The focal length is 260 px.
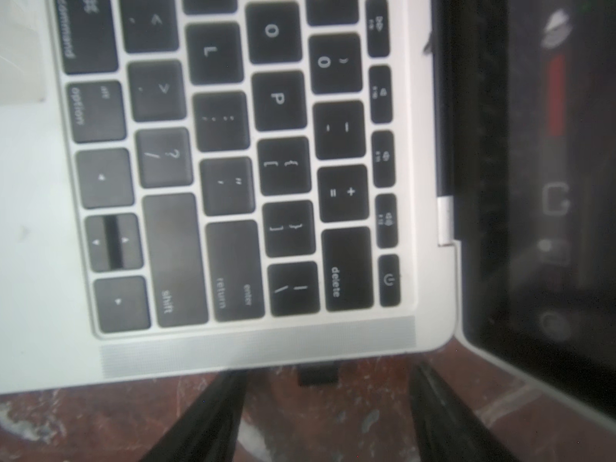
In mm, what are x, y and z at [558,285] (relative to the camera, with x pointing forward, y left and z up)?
(58, -60, -12)

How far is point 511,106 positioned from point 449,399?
77 mm

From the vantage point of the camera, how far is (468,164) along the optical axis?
0.077 metres

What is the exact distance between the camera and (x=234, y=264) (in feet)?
0.289

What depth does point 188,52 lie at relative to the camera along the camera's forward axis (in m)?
0.082

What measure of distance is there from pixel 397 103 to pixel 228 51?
0.181 feet

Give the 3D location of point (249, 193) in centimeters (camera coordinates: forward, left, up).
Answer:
(8.6, 1.9, 1.2)

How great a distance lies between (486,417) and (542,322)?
0.064 meters

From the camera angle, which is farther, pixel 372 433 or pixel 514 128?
pixel 372 433

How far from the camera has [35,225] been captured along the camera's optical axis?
0.289 feet

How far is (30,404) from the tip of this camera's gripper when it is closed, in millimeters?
110

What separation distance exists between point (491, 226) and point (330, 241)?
4.9 cm

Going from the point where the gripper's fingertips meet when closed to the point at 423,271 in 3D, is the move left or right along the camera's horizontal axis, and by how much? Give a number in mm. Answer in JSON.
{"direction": "right", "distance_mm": 32}

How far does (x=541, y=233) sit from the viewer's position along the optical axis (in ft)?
0.199

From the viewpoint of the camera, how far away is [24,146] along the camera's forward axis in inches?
3.38

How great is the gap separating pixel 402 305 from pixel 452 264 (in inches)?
0.86

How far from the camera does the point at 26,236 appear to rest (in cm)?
8.8

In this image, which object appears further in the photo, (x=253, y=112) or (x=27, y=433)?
(x=27, y=433)

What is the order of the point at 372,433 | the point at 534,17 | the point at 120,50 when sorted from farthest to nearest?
1. the point at 372,433
2. the point at 120,50
3. the point at 534,17

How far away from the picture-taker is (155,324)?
0.090m

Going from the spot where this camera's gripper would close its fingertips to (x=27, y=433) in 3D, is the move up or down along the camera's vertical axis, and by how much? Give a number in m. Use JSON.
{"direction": "down", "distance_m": 0.021}

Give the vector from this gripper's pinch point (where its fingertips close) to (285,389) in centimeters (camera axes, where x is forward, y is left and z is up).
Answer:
(0.6, 1.6, -0.8)

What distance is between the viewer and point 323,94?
0.270 feet

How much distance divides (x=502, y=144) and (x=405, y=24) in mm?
46

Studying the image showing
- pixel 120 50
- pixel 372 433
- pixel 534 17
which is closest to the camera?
pixel 534 17

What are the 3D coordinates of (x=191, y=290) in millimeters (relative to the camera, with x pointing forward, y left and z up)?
(89, 38, -18)
